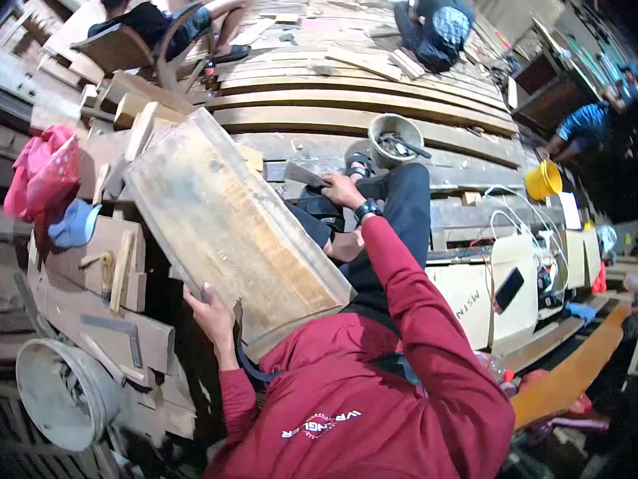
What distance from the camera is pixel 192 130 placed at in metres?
0.488

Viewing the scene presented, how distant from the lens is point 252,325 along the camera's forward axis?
48.3cm

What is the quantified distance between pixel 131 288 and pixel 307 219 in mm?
481

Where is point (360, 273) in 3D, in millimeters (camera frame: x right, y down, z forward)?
(96, 78, 554)

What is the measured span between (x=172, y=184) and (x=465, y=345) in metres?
0.639

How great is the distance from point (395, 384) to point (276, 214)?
0.395m

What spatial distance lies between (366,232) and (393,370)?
291mm

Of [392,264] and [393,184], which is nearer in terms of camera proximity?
[392,264]

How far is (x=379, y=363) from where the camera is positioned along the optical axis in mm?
399

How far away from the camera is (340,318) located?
19.25 inches

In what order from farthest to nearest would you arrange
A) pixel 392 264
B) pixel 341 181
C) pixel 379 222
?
pixel 341 181 → pixel 379 222 → pixel 392 264

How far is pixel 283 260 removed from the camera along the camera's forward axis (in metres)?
0.497

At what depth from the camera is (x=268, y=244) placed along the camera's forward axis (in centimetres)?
49.5

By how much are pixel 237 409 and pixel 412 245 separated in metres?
0.523

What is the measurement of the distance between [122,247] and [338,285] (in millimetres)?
519

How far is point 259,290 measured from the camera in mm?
487

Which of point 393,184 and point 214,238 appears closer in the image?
point 214,238

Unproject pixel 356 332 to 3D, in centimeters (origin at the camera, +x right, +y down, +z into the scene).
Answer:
(7.8, 18.7, 46.7)

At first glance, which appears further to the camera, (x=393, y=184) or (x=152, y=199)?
(x=393, y=184)

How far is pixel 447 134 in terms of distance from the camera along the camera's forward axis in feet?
4.500

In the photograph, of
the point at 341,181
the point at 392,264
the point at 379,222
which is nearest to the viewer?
the point at 392,264

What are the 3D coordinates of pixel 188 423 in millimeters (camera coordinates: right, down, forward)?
(-416, 610, 544)

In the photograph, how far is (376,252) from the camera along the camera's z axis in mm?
491
